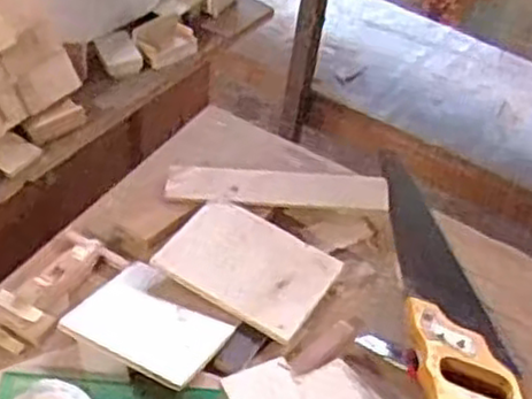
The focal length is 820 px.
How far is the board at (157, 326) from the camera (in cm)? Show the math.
Edge pixels: (94, 292), (202, 370)
Actual span ≈ 12.7 cm
Span in pixels = √((202 − 94)² + (370 − 292)²) = 133 px
Distance = focal length × actual span / span in pixels = 820 × 12.7 / 133 = 78.3 cm
